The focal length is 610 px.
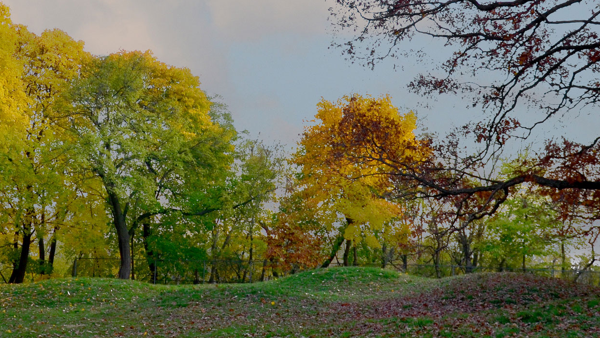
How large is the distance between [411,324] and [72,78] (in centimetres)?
2079

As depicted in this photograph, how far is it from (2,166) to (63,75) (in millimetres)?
6368

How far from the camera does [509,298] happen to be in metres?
17.0

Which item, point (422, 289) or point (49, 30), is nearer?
point (422, 289)

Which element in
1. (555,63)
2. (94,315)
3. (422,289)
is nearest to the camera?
(555,63)

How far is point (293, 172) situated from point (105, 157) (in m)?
14.6

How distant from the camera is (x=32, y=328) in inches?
572

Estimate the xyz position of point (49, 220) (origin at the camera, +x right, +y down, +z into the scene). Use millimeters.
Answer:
(-11981, 2460, 28309)

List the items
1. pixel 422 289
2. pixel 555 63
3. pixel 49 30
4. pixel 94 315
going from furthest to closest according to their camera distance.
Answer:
pixel 49 30, pixel 422 289, pixel 94 315, pixel 555 63

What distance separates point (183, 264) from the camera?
32.9 meters

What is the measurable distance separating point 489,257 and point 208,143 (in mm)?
18998

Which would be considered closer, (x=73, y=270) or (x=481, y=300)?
(x=481, y=300)

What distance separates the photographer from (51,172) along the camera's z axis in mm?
25892

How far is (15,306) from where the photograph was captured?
18401 millimetres

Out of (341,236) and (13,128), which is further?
(341,236)

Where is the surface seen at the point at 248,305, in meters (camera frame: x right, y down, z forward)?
(-1.54, 3.99, 18.00)

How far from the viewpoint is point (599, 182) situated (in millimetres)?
11557

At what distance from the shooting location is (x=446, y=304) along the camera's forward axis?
17.0 m

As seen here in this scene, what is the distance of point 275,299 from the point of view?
18.9 meters

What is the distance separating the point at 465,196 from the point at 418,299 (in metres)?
6.95

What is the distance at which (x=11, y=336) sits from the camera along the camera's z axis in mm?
13351

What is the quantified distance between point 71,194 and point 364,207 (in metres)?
13.8

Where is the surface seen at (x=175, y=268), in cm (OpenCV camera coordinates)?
(-673, 532, 3260)
